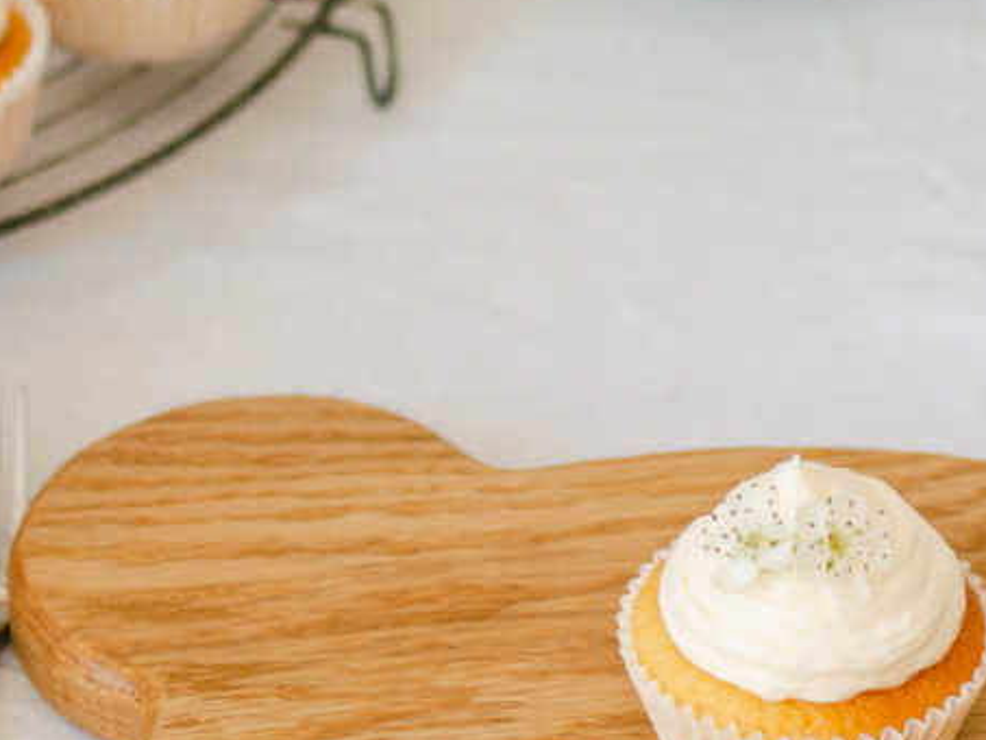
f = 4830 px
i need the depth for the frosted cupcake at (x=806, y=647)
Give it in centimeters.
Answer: 86.1
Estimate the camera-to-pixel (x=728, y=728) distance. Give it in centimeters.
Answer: 86.5
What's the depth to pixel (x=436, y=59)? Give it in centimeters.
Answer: 110.7
